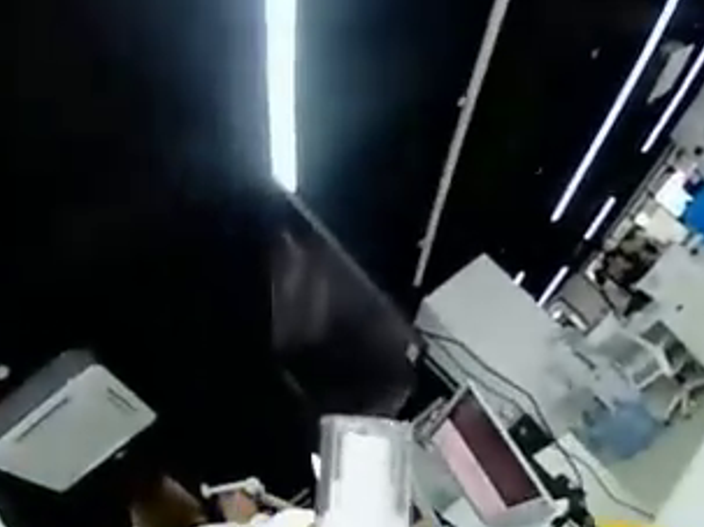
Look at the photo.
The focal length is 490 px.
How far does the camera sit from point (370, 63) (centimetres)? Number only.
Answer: 257.1
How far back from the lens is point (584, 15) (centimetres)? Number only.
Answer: 314.8
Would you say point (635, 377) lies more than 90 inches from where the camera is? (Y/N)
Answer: Y.
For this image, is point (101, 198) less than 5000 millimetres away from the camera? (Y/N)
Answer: Y.
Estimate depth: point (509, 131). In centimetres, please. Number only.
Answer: 391.5
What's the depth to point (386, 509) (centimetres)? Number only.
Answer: 12.2
